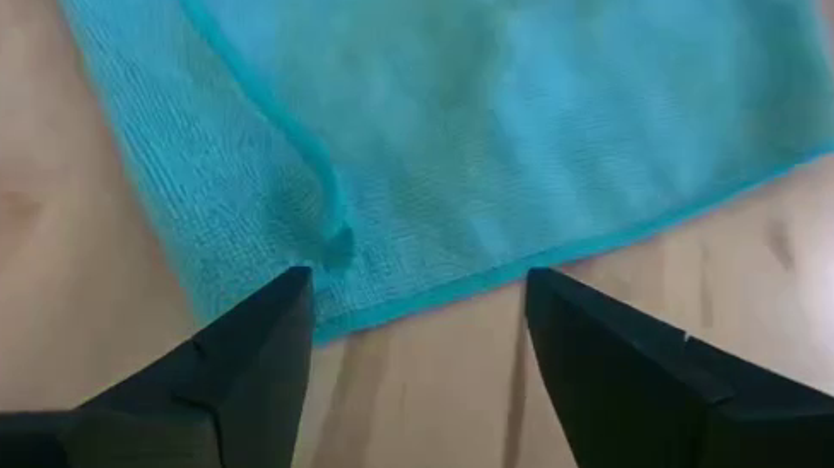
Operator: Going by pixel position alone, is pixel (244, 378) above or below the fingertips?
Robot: Below.
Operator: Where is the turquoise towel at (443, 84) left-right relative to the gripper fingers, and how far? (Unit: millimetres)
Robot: Right: 11 millimeters.
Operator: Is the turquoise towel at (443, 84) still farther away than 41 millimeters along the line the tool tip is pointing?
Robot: Yes.
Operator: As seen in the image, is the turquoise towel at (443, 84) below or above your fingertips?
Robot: Above.
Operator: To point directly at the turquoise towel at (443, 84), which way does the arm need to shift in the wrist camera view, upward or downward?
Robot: Up.
